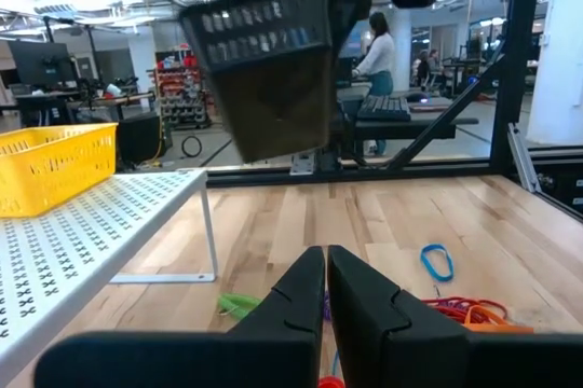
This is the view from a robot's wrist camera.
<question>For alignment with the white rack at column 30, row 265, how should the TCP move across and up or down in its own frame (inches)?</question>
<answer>Left: 6.9 inches, down: 2.3 inches.</answer>
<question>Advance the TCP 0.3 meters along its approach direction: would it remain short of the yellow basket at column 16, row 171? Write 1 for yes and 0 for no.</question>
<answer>0</answer>
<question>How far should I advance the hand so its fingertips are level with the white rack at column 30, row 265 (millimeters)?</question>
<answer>91 millimeters.</answer>
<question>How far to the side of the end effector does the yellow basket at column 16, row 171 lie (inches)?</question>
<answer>Left: 8.9 inches.</answer>
